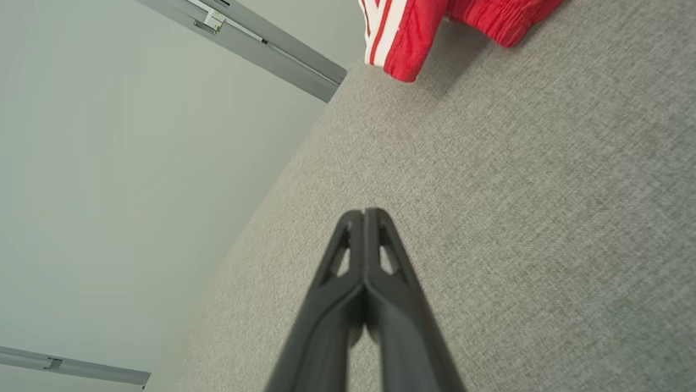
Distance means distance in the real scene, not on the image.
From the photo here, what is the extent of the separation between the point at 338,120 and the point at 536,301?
0.220 m

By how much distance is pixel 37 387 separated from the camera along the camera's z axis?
3.243ft

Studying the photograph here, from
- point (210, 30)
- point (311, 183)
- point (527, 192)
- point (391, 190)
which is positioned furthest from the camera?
point (210, 30)

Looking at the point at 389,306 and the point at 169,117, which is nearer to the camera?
the point at 389,306

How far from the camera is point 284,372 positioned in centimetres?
6.5

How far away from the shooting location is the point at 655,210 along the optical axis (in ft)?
0.431

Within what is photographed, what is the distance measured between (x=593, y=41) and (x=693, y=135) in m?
0.059

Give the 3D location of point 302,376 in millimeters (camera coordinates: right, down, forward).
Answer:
(-7, 27, 63)

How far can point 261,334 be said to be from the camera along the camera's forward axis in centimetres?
31.7

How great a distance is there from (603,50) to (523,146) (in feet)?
0.155

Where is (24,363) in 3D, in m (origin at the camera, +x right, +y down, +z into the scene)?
(-0.771, 0.401, 0.991)

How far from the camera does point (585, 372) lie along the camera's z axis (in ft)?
0.444

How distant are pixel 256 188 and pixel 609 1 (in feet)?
2.489

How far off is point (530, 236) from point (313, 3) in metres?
0.610

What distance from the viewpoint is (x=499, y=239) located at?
174mm

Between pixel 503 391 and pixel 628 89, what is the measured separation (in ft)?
0.392

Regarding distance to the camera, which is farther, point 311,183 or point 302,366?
point 311,183

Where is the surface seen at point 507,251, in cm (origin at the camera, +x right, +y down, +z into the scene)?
(6.5, 2.2, 16.9)

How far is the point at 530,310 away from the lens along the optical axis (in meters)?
0.155

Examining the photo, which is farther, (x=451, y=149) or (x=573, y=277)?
(x=451, y=149)

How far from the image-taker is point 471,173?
19.6cm

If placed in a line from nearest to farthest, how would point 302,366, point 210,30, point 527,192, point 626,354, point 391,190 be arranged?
point 302,366 < point 626,354 < point 527,192 < point 391,190 < point 210,30

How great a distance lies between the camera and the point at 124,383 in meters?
1.110
